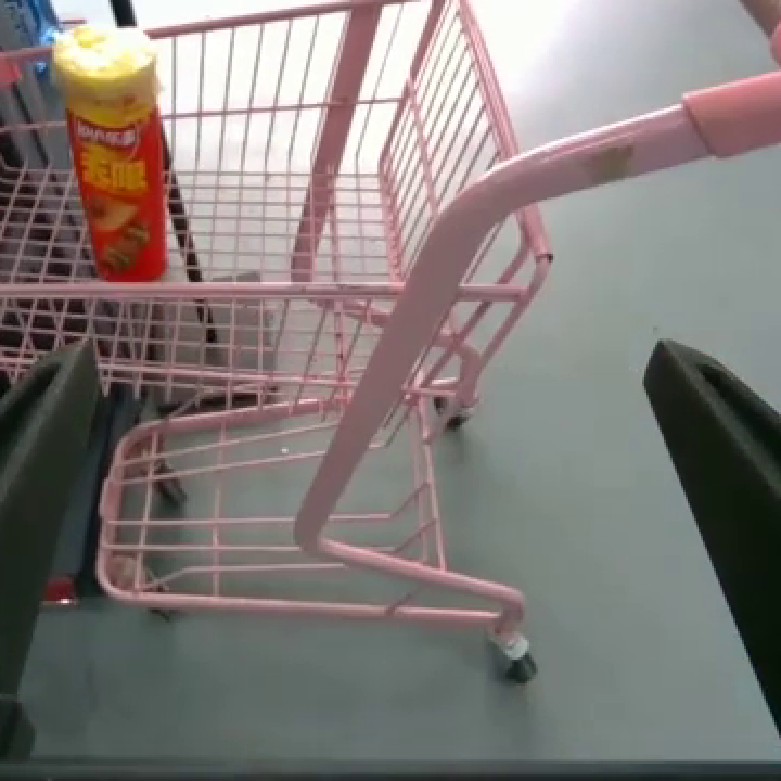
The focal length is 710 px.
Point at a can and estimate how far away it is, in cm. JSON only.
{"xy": [103, 57], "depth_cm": 47.5}
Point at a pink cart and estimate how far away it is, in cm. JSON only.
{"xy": [222, 484], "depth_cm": 114.9}
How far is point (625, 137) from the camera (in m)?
0.314
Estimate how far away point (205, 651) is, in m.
1.029
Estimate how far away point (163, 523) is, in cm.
102.1
